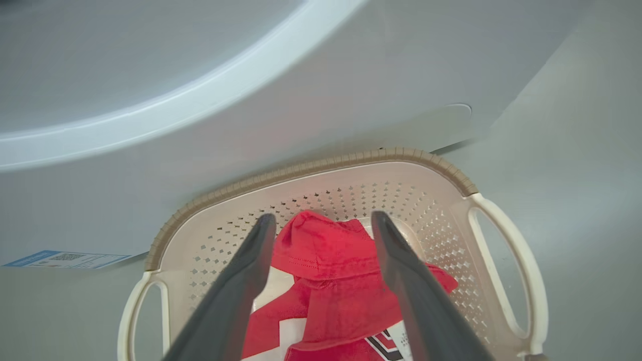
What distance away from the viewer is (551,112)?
41.2 cm

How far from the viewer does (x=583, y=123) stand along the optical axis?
408mm

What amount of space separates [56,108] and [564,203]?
1.895ft

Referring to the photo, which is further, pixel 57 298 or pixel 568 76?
pixel 568 76

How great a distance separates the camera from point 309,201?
0.259 meters

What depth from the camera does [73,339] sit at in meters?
0.283

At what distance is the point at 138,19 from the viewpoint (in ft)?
0.353

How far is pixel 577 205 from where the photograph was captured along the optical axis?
36.1cm

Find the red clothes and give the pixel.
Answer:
(326, 280)

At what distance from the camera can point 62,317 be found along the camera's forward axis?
0.290 m

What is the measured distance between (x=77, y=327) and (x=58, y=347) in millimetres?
33

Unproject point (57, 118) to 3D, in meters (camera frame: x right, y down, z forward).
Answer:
(-0.155, -0.043, 0.133)

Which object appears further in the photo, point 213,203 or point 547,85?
point 547,85

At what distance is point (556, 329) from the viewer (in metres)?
0.307

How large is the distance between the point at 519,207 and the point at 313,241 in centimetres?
32.4

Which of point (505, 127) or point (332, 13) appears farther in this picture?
point (505, 127)

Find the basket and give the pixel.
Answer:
(310, 168)

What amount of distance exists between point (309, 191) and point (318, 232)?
0.153 feet

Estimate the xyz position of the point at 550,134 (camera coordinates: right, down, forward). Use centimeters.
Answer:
(38.8, -9.8, 39.8)
